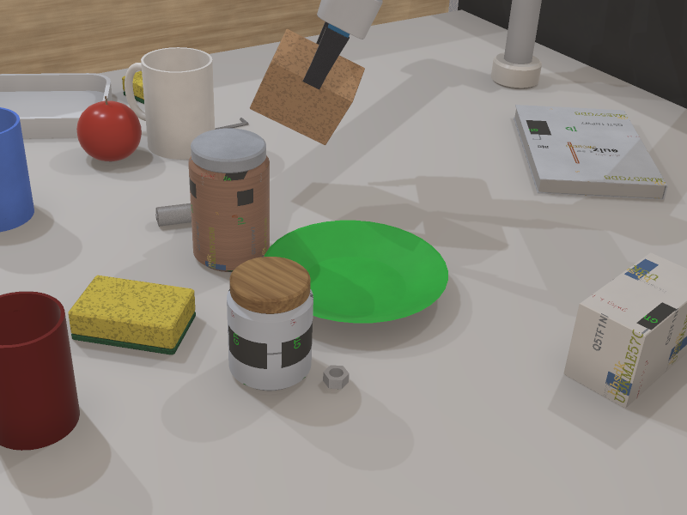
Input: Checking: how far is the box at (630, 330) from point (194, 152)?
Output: 42.6cm
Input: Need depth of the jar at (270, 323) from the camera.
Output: 72.6cm
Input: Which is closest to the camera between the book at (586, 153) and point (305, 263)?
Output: point (305, 263)
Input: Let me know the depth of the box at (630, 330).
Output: 73.8cm
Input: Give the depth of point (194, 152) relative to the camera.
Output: 86.4cm
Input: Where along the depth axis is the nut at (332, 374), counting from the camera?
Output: 78.8cm
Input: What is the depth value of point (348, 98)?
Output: 95.1cm
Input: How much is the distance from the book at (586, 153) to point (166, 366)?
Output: 62.4cm
